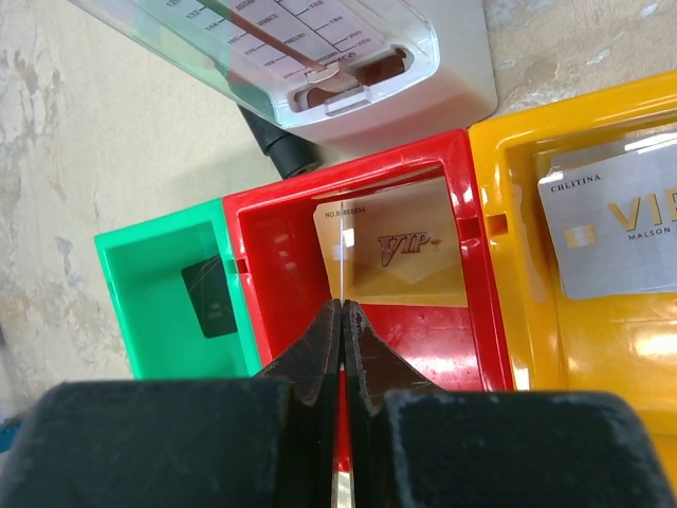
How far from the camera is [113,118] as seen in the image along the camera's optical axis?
35.3 centimetres

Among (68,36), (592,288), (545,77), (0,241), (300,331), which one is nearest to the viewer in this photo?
(592,288)

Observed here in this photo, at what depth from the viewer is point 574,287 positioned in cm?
17.4

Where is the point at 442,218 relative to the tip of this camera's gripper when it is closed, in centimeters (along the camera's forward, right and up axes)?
(4.7, 4.7, 3.8)

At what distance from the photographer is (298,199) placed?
18.1cm

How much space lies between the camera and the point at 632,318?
0.617ft

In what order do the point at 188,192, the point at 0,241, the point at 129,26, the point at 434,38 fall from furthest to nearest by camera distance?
the point at 0,241 → the point at 188,192 → the point at 434,38 → the point at 129,26

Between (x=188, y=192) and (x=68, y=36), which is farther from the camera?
(x=68, y=36)

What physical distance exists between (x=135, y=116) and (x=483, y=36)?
0.913 ft

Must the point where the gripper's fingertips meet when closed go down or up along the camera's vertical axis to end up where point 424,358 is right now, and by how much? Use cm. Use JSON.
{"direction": "down", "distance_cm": 4.0}

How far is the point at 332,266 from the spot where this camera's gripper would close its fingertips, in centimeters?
8.5

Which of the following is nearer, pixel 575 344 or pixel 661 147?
pixel 661 147

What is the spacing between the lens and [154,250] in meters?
0.263

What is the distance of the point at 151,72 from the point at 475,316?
30.8 cm

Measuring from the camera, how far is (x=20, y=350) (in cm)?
55.1

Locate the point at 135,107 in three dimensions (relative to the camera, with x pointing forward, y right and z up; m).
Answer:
(0.336, -0.172, 0.125)

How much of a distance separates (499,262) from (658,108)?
2.46 inches

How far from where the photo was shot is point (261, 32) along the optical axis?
132 millimetres

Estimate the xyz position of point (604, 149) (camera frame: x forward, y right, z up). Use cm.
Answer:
(16.2, 10.1, 4.4)

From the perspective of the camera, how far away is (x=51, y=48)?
378 mm

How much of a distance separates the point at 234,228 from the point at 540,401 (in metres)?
0.183

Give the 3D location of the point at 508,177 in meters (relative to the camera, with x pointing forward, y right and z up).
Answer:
(0.138, 0.054, 0.028)

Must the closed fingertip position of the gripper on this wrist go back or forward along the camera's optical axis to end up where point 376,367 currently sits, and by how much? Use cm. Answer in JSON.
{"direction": "back", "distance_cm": 6.4}

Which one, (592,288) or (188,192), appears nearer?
(592,288)

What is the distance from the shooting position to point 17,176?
1.506ft

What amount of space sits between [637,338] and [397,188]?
131 mm

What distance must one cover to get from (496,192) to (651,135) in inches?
2.74
